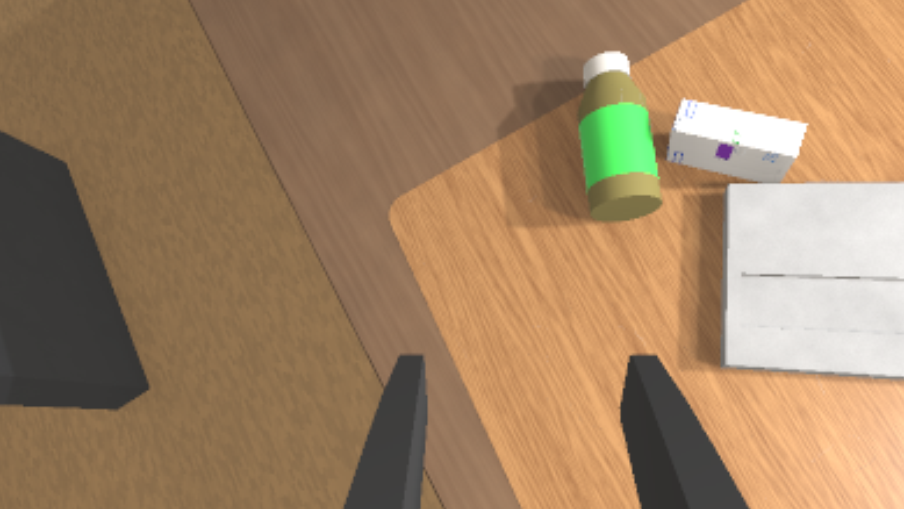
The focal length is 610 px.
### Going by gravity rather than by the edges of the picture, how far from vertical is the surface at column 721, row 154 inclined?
About 0°

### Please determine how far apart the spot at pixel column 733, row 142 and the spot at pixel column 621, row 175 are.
About 6.5 centimetres

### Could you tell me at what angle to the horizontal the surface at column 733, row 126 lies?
About 0°

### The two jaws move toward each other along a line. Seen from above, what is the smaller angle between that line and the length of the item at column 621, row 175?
About 85°

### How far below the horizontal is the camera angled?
About 68°

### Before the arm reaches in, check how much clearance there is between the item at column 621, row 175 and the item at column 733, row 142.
About 0.9 centimetres

